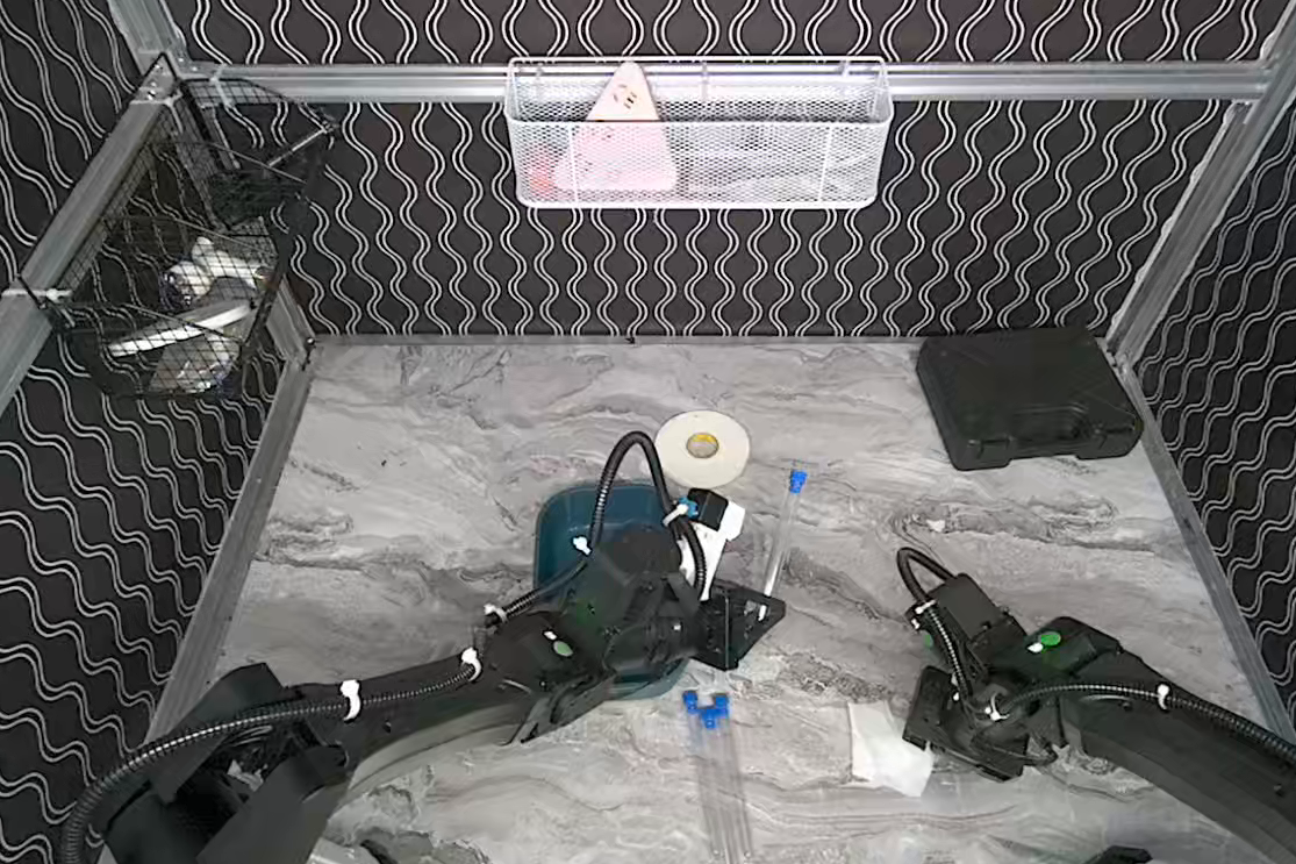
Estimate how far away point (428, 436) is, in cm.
112.7
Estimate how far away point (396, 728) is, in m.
0.501
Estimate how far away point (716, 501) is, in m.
0.757
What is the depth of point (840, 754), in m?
0.872
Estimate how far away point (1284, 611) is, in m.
0.939
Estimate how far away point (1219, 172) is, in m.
1.020
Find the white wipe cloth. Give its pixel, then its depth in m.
(878, 752), 0.849 m
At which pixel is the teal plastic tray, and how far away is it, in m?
(565, 514), 0.986 m
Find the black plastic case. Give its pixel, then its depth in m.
(1001, 395), 1.098 m
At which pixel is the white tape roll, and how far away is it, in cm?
(696, 450), 110.9 cm
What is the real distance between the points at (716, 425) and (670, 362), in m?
0.135
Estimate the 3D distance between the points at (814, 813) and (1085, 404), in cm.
60.3
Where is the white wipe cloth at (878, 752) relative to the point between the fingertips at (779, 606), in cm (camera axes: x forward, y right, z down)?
4.1, 10.2, 15.2
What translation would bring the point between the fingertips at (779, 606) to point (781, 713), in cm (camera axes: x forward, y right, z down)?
9.3, 1.5, 13.0
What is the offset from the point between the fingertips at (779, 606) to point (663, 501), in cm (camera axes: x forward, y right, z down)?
-7.2, -10.8, -10.3
